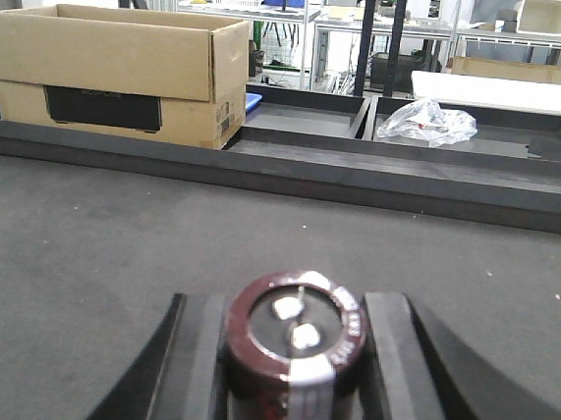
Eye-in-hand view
1. What's the 3D distance the crumpled plastic bag at pixel [426, 123] to the grey table mat at pixel [97, 234]? Roughly is fine.
Measured in 3D, the distance from the crumpled plastic bag at pixel [426, 123] to the grey table mat at pixel [97, 234] is 113 cm.
2. Need to know the nearer one: the cylindrical capacitor at pixel [295, 342] or the crumpled plastic bag at pixel [426, 123].
Of the cylindrical capacitor at pixel [295, 342] and the crumpled plastic bag at pixel [426, 123], the lower depth value goes to the cylindrical capacitor.
3. please estimate depth for the point at [355, 391]
Roughly is fine.
The point at [355, 391] appears at a camera distance of 10 cm.
4. Which is closest to the camera between the point at [425, 160] and the grey table mat at pixel [97, 234]?
Of the point at [425, 160] and the grey table mat at pixel [97, 234], the shallower in depth is the grey table mat at pixel [97, 234].
